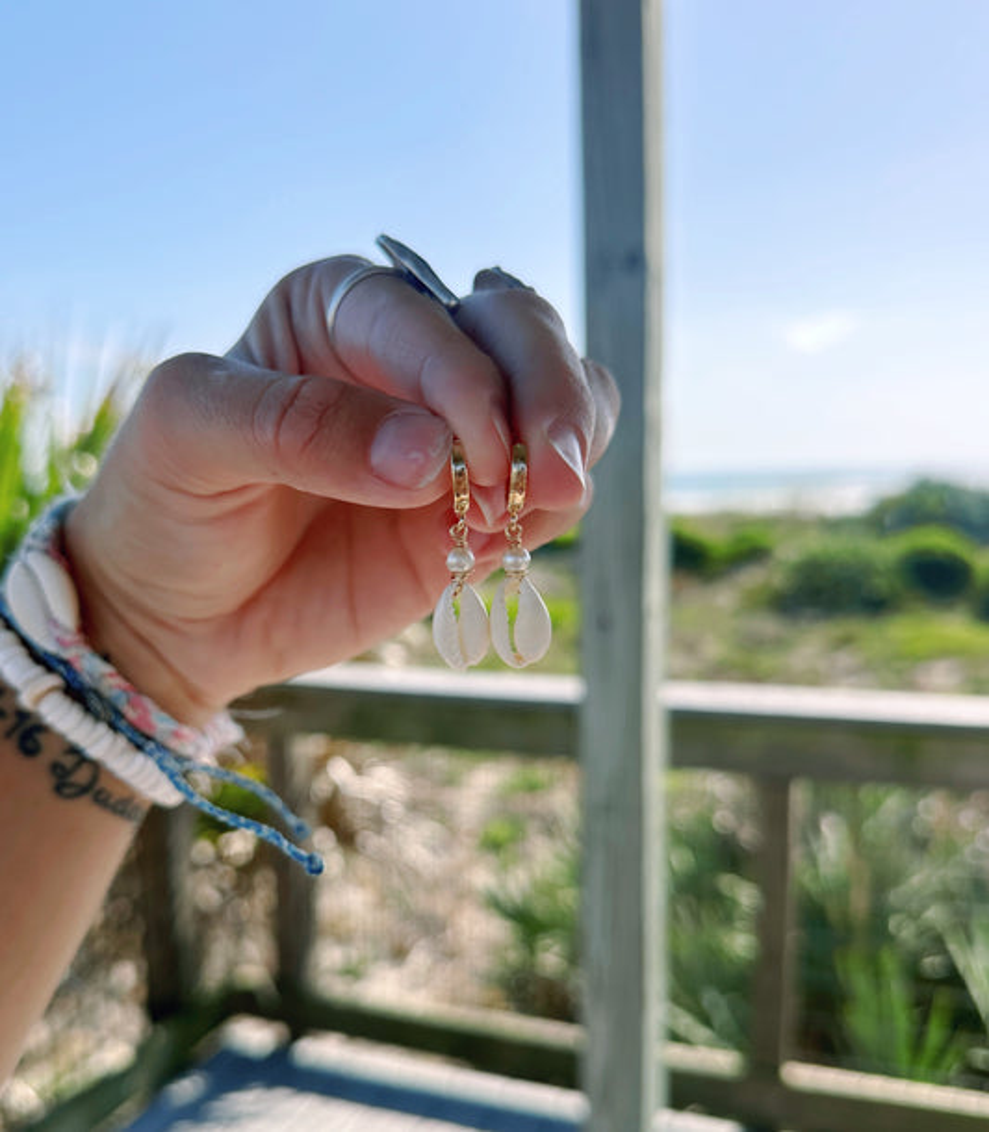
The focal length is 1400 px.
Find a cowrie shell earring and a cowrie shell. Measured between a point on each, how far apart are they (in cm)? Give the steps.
Cowrie shell earring: pixel (461, 594), depth ≈ 25.7 cm
Cowrie shell: pixel (524, 626), depth ≈ 25.7 cm
Difference in the image plane ≈ 1.3 cm
Depth difference = 25.7 - 25.7 = 0.0 cm
Distance = sqrt(difference in the image plane^2 + depth difference^2) = sqrt(1.3^2 + 0.0^2) = 1.3 cm
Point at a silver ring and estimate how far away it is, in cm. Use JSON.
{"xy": [351, 286], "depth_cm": 28.8}
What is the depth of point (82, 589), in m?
0.373
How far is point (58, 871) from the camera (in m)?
0.348
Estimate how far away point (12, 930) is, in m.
0.339
